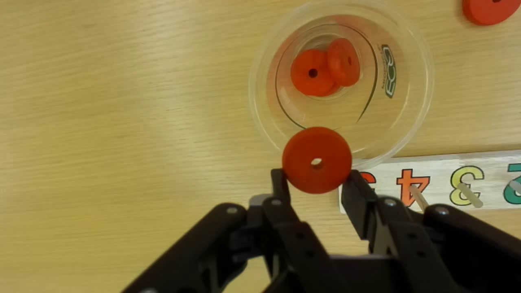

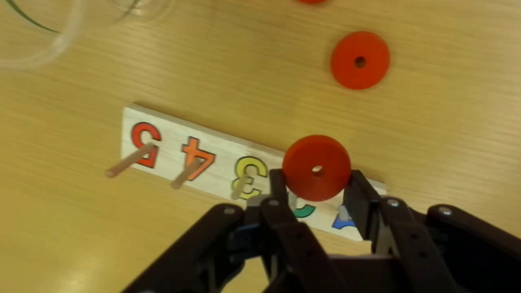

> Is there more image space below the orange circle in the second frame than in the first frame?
yes
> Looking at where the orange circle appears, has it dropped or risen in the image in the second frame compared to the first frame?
risen
